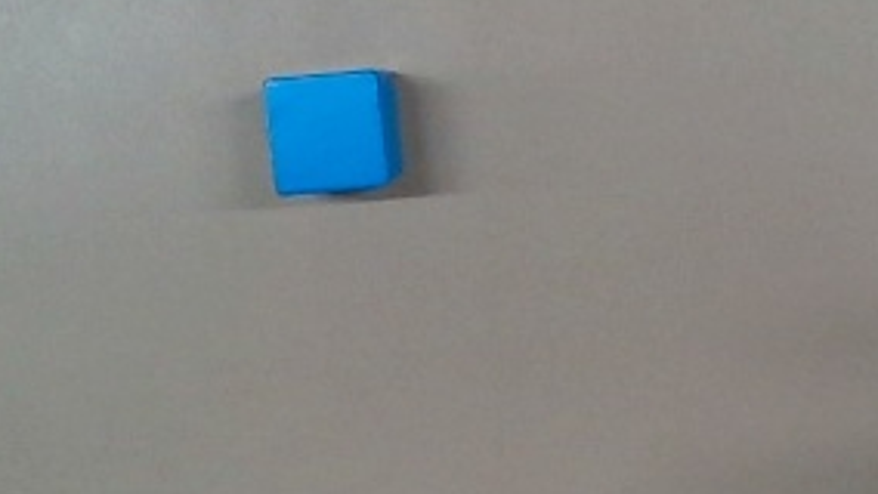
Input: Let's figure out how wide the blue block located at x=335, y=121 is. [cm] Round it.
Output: The width of the blue block located at x=335, y=121 is 5 centimetres.
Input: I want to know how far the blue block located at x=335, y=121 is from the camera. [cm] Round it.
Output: The range from the camera to the blue block located at x=335, y=121 is 50 centimetres.
